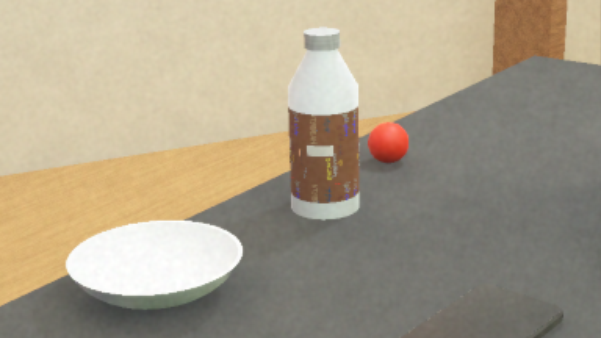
How much distance lies between the bowl @ [154, 263] and the ball @ [388, 143], point to point? Measure in centimetres. No need to be exact.

29

what depth is the bowl @ [154, 263] at
Measure in centimetres. No need to be exact.

80

Can you tell how far the ball @ [388, 143] is from the camera? Measure in centimetres. No need to be exact.

99

Measure the surface at [367, 157] to the bottle @ [323, 130], straight line. Measure in centimetres. No need to be exact.

18

What distance is there between the surface at [116, 265] and the surface at [288, 193]? Measure in centimetres. No need to be exact.

21

